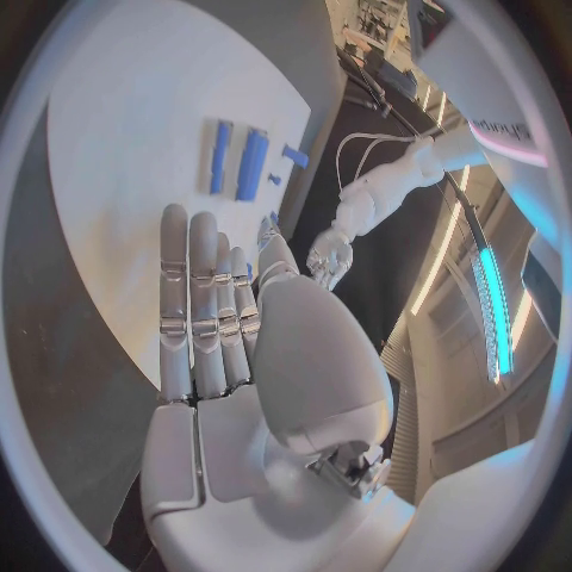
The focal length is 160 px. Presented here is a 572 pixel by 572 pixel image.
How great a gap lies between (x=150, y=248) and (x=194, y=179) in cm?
6.0

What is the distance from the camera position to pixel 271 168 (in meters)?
0.236

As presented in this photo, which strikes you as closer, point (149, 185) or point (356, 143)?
point (149, 185)

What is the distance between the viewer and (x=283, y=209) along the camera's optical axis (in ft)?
1.505

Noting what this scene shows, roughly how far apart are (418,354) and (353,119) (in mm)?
1930

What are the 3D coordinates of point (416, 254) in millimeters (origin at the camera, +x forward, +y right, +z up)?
(879, 939, 175)

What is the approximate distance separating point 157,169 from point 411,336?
2.195 m

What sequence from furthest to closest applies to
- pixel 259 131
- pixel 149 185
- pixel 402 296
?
1. pixel 402 296
2. pixel 259 131
3. pixel 149 185

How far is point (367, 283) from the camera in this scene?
1030mm

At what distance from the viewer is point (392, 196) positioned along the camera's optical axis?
1.168 ft

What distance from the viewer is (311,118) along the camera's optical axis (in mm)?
297

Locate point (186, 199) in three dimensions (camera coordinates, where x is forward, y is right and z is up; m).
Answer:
(0.120, -0.083, 0.061)

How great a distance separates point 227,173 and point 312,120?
1.054 ft

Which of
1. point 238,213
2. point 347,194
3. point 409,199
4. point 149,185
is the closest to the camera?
point 149,185

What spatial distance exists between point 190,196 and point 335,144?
2.435 ft

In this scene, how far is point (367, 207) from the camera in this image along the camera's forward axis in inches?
14.56

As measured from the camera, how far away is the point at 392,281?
3.256 feet

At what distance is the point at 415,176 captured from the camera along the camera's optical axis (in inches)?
13.35

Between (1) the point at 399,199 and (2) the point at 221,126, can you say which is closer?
(2) the point at 221,126

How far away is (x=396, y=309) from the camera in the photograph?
1.066m

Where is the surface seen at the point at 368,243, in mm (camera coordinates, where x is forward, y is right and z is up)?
(932, 562, 216)

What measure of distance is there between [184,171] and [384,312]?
1.348 m

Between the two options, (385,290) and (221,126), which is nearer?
(221,126)
